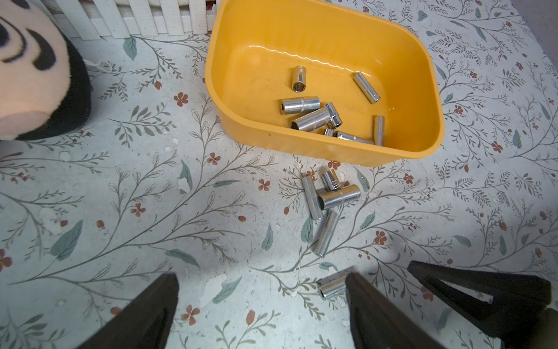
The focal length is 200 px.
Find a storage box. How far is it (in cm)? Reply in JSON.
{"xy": [270, 37], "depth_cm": 25.4}
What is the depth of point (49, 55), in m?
0.14
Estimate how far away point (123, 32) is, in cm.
23.3
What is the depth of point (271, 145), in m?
0.21
